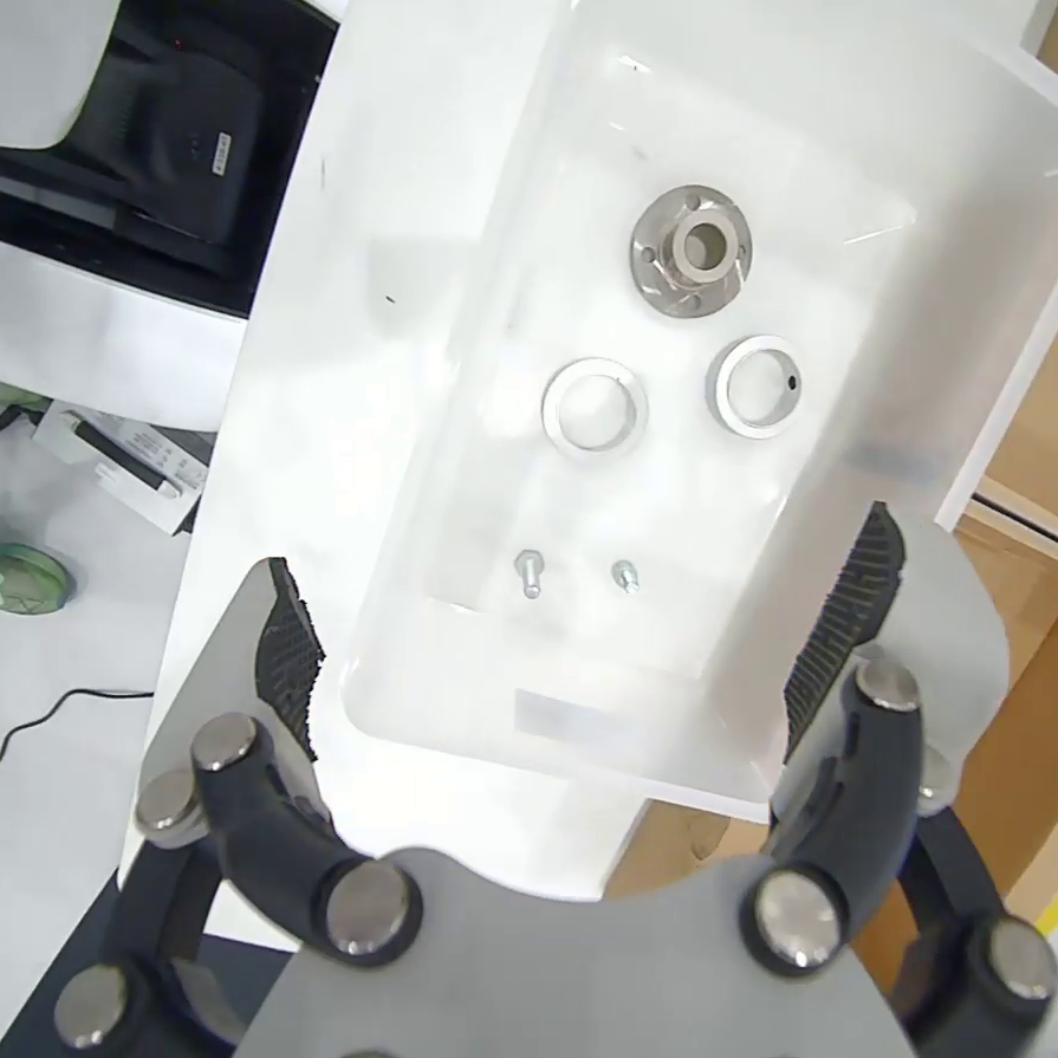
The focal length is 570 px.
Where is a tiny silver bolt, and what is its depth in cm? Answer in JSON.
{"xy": [530, 565], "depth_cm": 29.6}
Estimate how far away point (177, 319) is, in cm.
53.5
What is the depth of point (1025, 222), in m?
0.213
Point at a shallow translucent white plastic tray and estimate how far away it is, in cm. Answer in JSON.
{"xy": [925, 193], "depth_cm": 25.9}
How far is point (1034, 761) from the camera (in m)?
0.345
